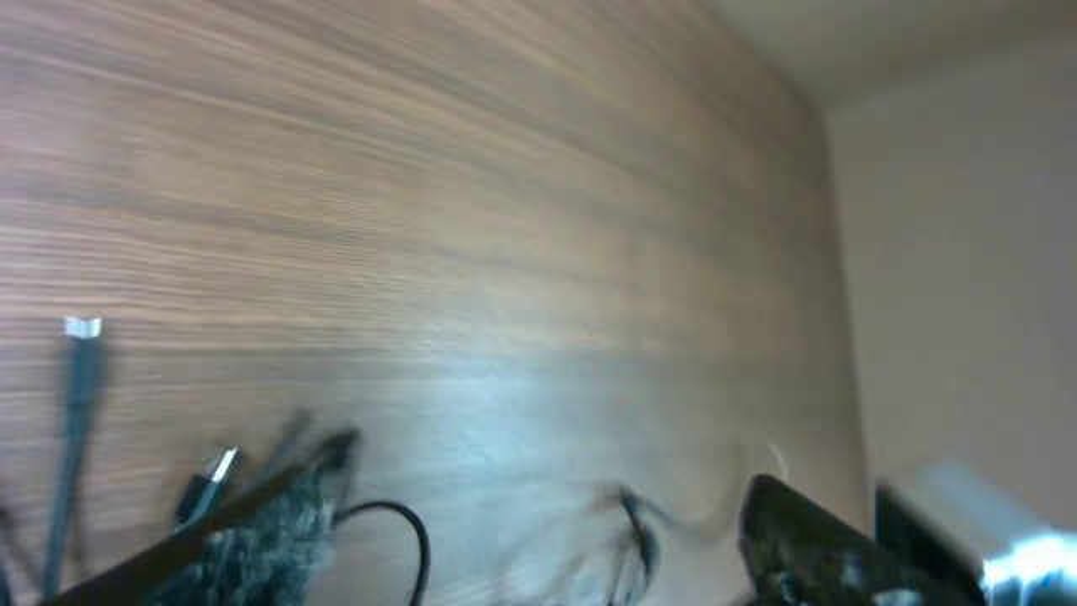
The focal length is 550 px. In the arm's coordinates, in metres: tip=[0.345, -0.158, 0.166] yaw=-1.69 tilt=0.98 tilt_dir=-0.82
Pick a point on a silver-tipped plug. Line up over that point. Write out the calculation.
Silver-tipped plug: at (212, 489)
Where the gripper would land: (231, 456)
Error right in the picture ≈ -0.006 m
Error up in the picture ≈ -0.012 m
Picture right, in the arm's axes = (cos(yaw), sin(yaw)) = (cos(-1.69), sin(-1.69)) = (-0.119, -0.993)
Picture up, in the arm's axes = (-sin(yaw), cos(yaw)) = (0.993, -0.119)
Move = error right * picture right + error up * picture up = -0.006 * (-0.119, -0.993) + (-0.012) * (0.993, -0.119) = (-0.011, 0.007) m
New position = tip + move = (0.345, -0.158) + (-0.011, 0.007) = (0.334, -0.151) m
Distance to move = sqrt((-0.011)^2 + 0.007^2) = 0.013 m
Already lined up (within 0.02 m)? 0.013 < 0.02, so yes
